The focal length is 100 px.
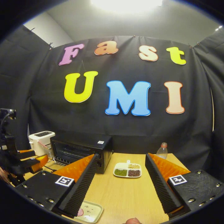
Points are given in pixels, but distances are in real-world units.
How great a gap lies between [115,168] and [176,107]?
64.0 cm

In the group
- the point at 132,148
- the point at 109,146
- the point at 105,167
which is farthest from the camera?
the point at 132,148

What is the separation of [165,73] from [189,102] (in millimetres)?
329

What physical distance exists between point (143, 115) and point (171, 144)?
35.7 cm

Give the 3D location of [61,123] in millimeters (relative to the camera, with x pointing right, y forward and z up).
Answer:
(-441, 772, -110)

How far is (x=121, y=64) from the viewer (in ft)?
2.296

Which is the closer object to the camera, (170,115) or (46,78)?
(170,115)

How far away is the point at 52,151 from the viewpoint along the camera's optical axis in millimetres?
468

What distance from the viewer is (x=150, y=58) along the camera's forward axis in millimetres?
675

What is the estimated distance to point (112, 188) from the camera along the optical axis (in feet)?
1.080

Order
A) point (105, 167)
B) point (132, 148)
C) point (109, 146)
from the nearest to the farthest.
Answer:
1. point (105, 167)
2. point (109, 146)
3. point (132, 148)

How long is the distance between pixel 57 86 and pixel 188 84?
1.140 meters

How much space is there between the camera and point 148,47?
686 millimetres

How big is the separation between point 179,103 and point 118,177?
0.707 m

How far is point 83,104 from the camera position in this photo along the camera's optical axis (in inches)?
29.29

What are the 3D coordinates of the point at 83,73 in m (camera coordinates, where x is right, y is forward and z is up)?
(-0.240, 0.749, 0.365)

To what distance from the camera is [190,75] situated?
0.615 metres

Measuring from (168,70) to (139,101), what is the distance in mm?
410

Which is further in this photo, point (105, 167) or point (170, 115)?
point (170, 115)

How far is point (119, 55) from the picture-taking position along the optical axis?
0.707 metres

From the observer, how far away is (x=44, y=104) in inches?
31.50

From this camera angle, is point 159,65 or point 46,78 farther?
point 46,78

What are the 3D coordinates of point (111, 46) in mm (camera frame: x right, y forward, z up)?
(-23, 725, 693)
